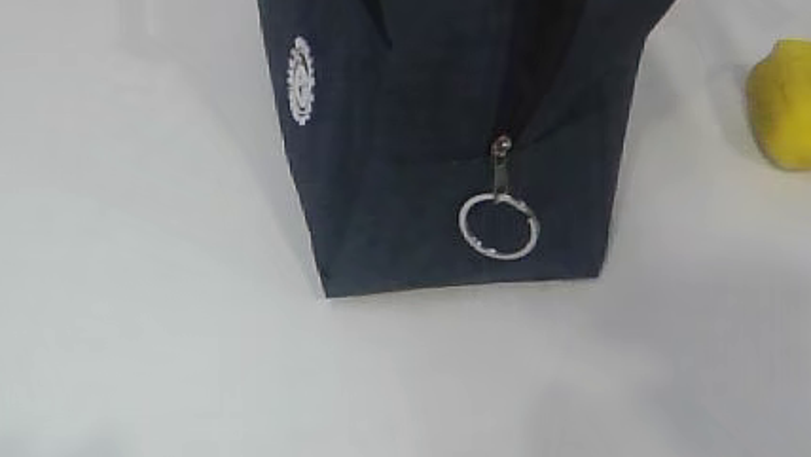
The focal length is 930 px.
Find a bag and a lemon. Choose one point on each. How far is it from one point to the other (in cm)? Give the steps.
Bag: pixel (455, 54), depth ~ 30.9 cm
Lemon: pixel (806, 91), depth ~ 43.2 cm
Offset in the image plane ~ 17.8 cm
Depth offset = 43.2 - 30.9 = 12.3 cm
Straight-line distance = sqrt(offset in the image plane**2 + depth offset**2) = sqrt(17.8**2 + 12.3**2) = 21.6 cm
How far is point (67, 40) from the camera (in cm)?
50.9
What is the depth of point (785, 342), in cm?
39.4
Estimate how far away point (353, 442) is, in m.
0.369
